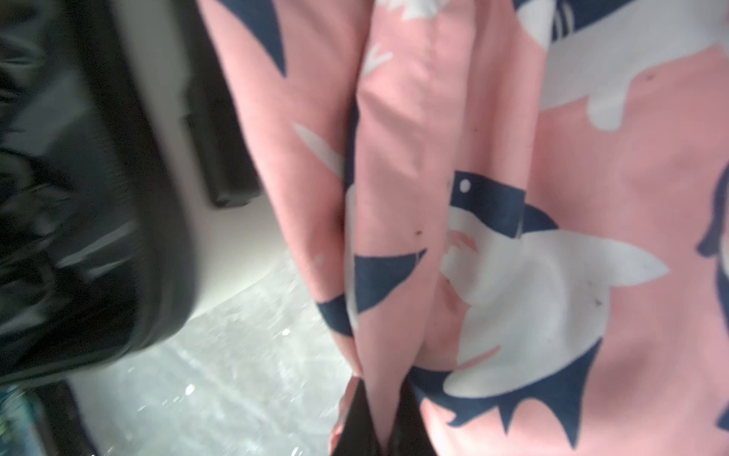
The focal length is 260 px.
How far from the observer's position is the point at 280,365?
9.05 inches

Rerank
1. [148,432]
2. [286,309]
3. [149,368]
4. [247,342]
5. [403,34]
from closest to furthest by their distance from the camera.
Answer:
[403,34] < [286,309] < [247,342] < [149,368] < [148,432]

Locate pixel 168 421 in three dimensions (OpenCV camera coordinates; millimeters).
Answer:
(-265, 235, 319)

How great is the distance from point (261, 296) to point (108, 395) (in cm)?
37.0

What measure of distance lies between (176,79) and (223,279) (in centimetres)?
9.1

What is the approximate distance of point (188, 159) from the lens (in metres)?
0.11

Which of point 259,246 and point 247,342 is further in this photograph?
point 247,342

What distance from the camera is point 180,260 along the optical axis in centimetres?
10.8

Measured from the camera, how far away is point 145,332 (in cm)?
11.0

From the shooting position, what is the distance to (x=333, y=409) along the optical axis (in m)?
0.21

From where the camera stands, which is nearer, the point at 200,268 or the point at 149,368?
the point at 200,268

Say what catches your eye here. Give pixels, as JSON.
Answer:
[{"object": "pink shark-print cloth garment", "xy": [553, 158]}]

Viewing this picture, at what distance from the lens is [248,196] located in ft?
0.41

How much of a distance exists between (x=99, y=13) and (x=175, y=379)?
347mm

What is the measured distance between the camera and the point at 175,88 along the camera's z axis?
114 millimetres

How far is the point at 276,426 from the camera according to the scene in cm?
24.4

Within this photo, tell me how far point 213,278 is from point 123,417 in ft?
1.45

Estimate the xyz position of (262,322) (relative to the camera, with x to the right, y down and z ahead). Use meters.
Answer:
(-0.106, 0.086, 0.231)
